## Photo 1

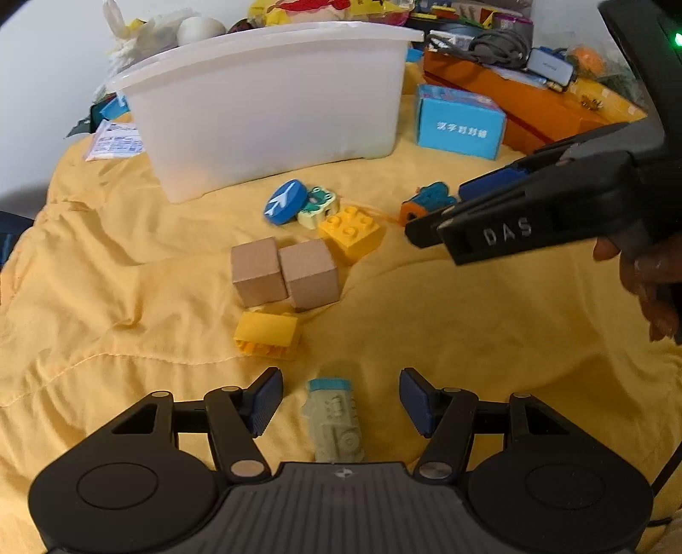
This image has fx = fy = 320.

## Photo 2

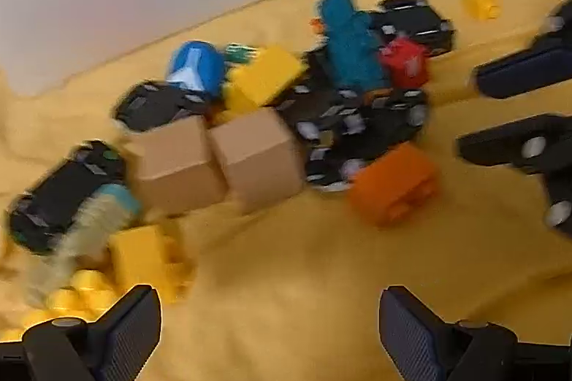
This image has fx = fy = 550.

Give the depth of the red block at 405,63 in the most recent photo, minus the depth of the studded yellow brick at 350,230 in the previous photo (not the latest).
0.050 meters
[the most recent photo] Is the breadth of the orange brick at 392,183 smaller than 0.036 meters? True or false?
True
